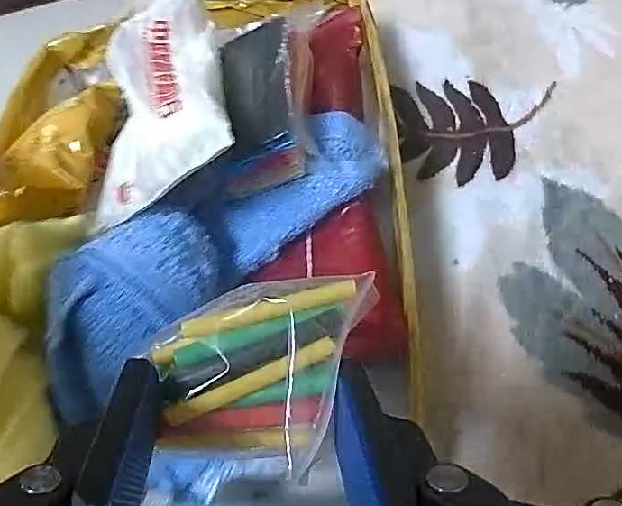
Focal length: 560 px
From the camera, how far is the spot at (x=359, y=116)? Use centimetres. Format: JSON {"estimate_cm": 22.6}
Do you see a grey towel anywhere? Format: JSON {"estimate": false}
Work out how far the storage bag at (x=392, y=186) is from the camera's viewpoint. Use centimetres. Format: JSON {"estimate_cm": 20.2}
Does this frame include the blue towel? Format: JSON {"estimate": true}
Give the pixel coordinates of a white packet. Format: JSON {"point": [165, 89]}
